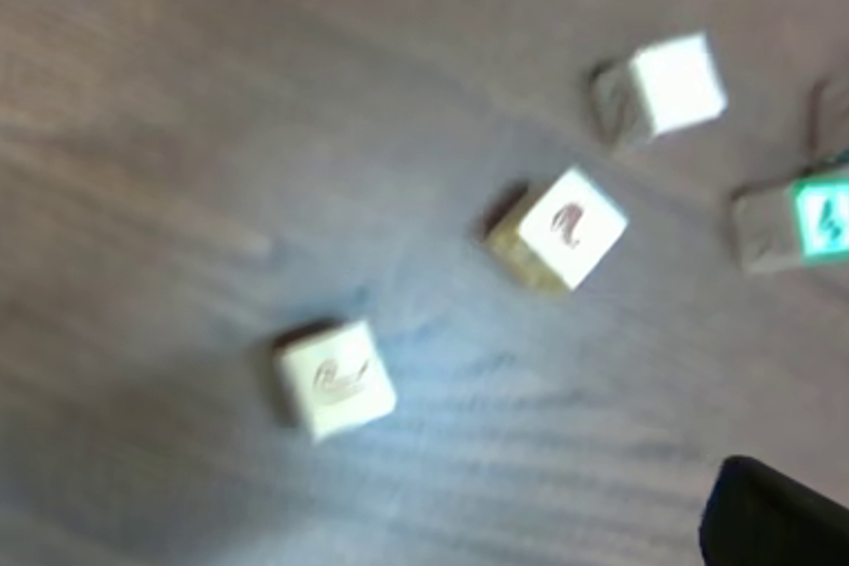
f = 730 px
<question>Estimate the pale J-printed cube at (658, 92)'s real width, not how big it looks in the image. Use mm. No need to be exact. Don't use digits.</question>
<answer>Thirty-two millimetres</answer>
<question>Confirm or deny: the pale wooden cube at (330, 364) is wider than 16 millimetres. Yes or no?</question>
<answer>Yes</answer>
